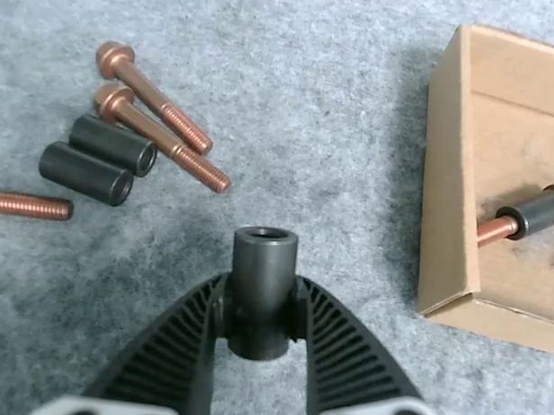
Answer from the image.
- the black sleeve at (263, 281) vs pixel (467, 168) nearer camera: the black sleeve at (263, 281)
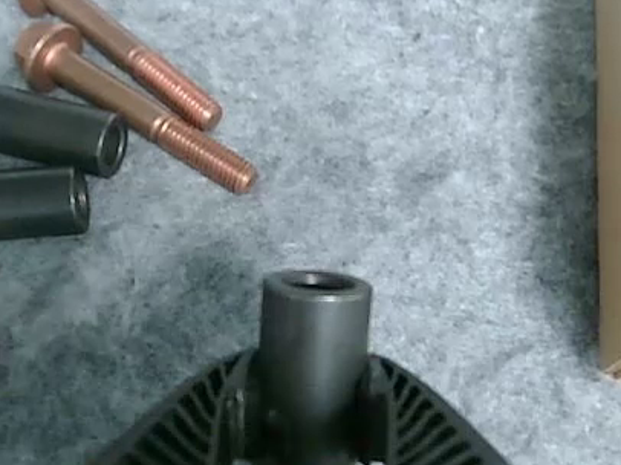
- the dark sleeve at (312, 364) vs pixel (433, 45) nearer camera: the dark sleeve at (312, 364)
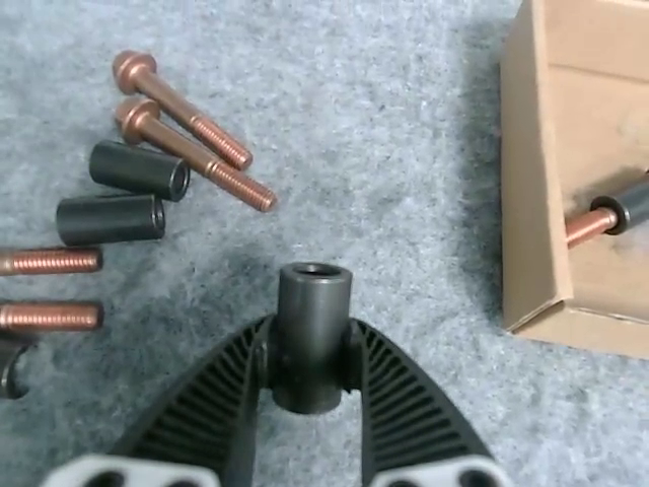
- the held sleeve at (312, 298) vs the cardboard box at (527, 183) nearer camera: the held sleeve
